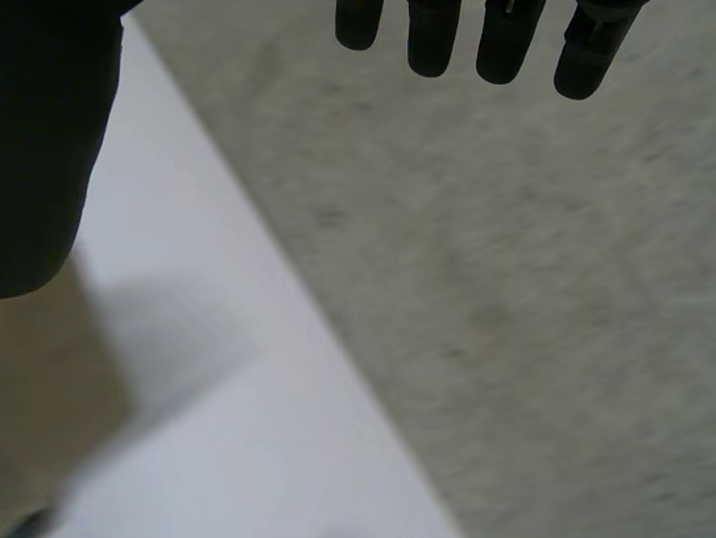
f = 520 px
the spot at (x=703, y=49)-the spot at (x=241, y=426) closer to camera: The spot at (x=241, y=426)
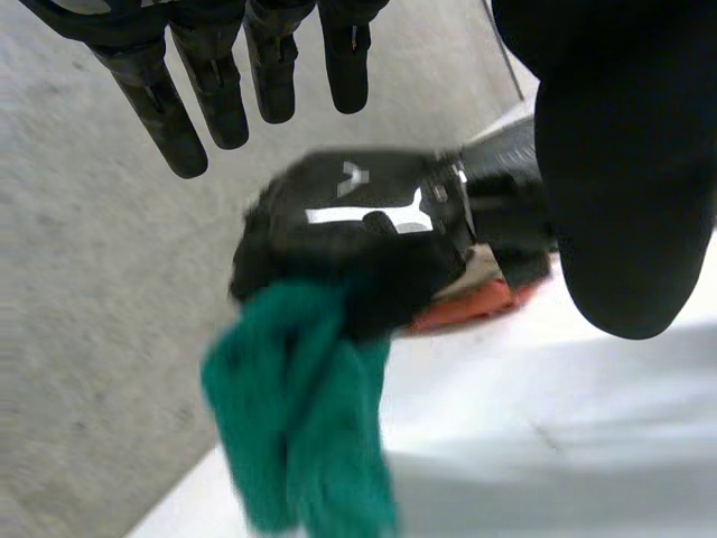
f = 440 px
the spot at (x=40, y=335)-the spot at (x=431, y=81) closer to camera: The spot at (x=40, y=335)
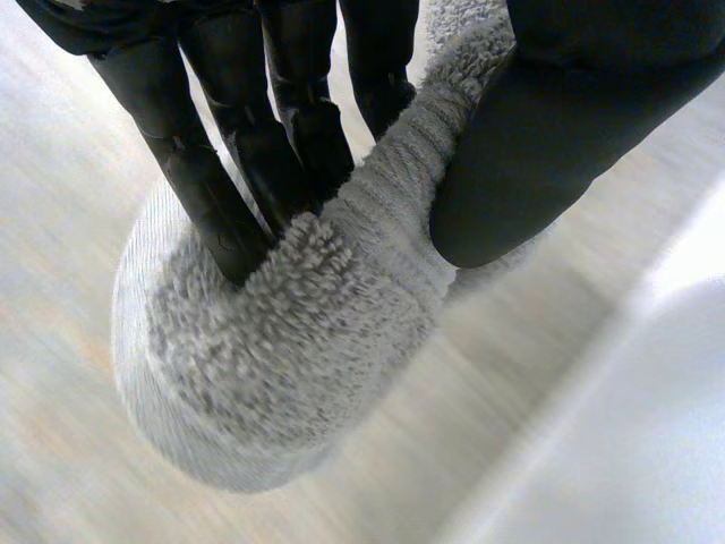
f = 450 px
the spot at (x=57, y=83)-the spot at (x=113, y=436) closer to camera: The spot at (x=113, y=436)
